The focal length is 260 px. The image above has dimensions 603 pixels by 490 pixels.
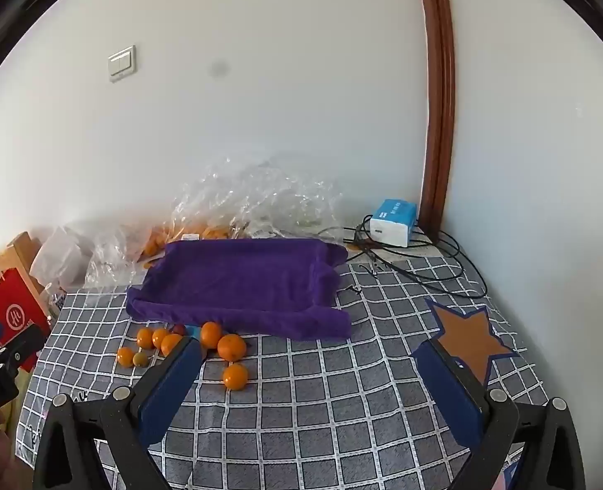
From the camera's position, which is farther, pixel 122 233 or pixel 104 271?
pixel 122 233

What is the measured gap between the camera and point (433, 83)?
0.493 metres

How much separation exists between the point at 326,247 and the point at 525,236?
1.320ft

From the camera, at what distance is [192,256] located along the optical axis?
532mm

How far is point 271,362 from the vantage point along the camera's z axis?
32.2cm

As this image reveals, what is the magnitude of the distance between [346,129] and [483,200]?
1.198 feet

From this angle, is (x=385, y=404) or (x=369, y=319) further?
(x=369, y=319)

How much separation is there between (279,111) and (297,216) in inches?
10.22

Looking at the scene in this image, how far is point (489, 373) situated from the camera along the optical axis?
0.255 meters

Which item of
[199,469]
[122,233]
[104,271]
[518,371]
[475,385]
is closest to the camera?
[475,385]

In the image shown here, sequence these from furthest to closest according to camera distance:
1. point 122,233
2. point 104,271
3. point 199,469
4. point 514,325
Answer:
point 122,233 → point 104,271 → point 514,325 → point 199,469

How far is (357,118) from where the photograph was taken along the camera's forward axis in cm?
56.9

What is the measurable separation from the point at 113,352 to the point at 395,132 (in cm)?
78.1

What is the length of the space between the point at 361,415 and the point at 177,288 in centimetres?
39.7

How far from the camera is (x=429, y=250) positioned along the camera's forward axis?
21.19 inches

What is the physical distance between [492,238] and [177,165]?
2.523 ft

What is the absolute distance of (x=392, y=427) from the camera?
8.71 inches

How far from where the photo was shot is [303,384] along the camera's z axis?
292 millimetres

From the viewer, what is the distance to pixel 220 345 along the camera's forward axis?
0.321 metres

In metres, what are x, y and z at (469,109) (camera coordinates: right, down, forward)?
(0.385, -0.329, 0.442)

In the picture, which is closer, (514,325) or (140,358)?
(140,358)

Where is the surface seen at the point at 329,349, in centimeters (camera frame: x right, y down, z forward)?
(3.8, 14.5, 33.3)

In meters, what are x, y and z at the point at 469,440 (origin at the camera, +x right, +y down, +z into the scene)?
(0.052, 0.059, 0.048)
